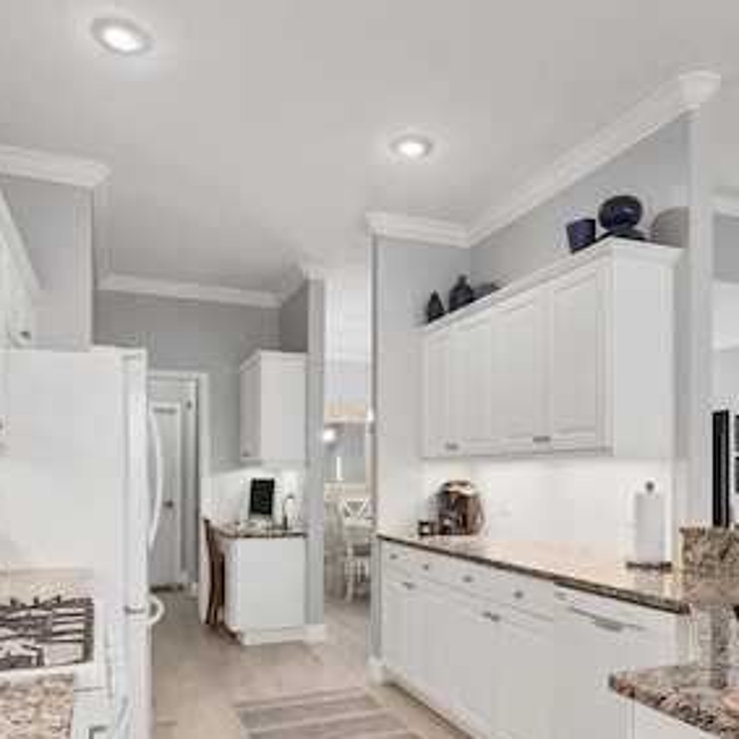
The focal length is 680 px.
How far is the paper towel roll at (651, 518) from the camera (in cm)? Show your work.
Edges: (649, 480), (649, 566)
Actual span: about 35.8 cm
Span in the image = 566 - 480 = 86 px
Distance from the camera = focal length * actual span / span in the image = 680 * 35.8 / 86 = 283.1 cm
